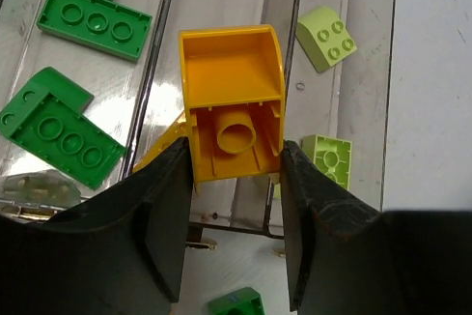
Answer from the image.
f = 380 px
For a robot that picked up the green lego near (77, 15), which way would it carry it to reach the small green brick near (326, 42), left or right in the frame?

Right

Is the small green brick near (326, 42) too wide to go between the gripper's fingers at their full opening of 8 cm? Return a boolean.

False

